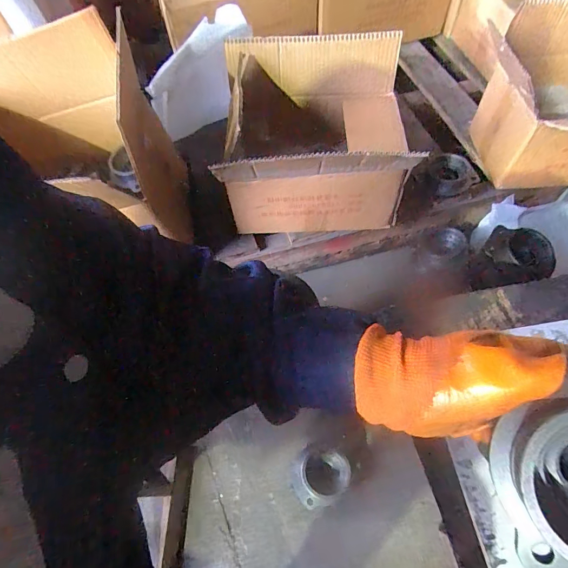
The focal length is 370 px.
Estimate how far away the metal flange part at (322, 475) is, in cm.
66.4
